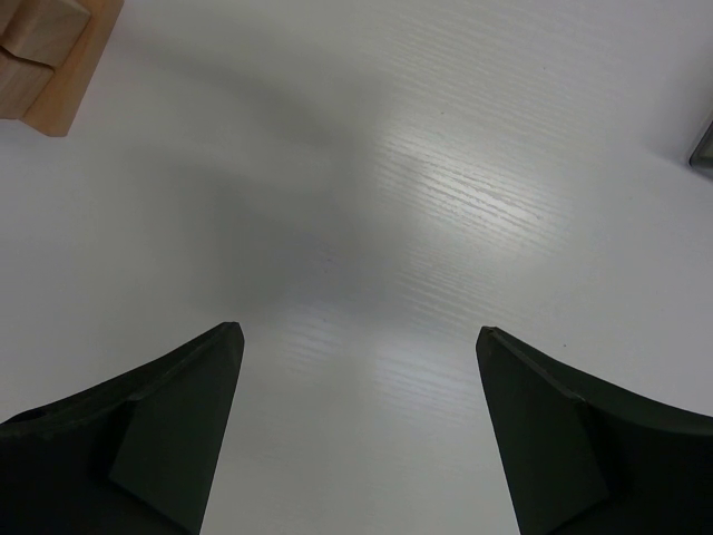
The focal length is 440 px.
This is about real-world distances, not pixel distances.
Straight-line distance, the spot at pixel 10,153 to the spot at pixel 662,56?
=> Approximately 0.339 meters.
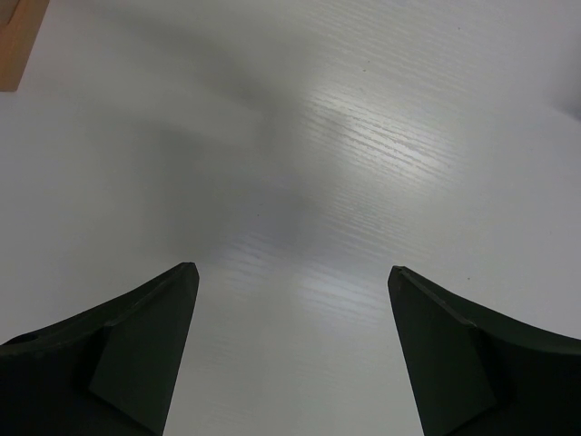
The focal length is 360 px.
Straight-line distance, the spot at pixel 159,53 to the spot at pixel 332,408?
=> Approximately 0.273 meters.
